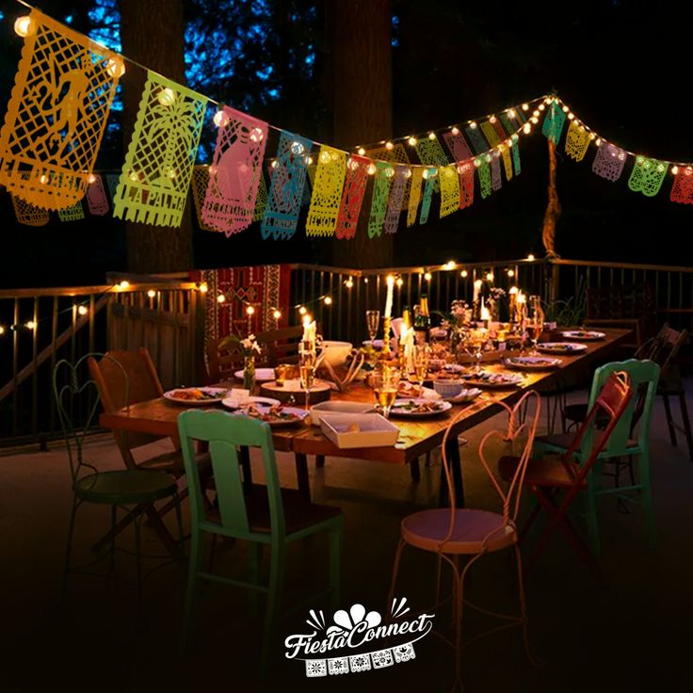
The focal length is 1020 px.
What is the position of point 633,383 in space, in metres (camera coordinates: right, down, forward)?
(1.26, 0.16, 4.50)

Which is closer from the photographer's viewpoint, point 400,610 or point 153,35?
point 400,610

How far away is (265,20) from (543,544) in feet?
40.2

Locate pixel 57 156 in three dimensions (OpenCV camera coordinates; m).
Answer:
(-1.09, -0.72, 3.87)

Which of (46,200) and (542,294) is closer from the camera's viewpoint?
(46,200)

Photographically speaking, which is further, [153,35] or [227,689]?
[153,35]

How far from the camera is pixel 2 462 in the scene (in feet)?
20.7

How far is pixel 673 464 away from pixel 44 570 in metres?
3.88

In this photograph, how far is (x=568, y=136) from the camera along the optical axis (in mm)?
9828

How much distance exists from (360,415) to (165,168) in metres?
1.61

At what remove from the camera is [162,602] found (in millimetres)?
4035

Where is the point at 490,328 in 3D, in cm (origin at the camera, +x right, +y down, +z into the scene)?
(88, -11, 626)

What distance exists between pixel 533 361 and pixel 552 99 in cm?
496

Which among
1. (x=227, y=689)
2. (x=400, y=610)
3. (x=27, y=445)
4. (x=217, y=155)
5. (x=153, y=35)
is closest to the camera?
(x=227, y=689)

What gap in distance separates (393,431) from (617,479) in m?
2.39

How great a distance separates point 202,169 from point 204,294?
900mm

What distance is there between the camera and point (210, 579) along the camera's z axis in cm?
364

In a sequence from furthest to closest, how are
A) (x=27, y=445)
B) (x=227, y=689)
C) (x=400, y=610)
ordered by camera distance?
1. (x=27, y=445)
2. (x=400, y=610)
3. (x=227, y=689)

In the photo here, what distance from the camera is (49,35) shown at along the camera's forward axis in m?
4.07

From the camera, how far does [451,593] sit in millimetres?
4086

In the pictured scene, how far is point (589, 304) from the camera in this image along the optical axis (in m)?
9.24

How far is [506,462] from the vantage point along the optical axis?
444 cm

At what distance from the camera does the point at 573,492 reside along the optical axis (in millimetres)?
4023
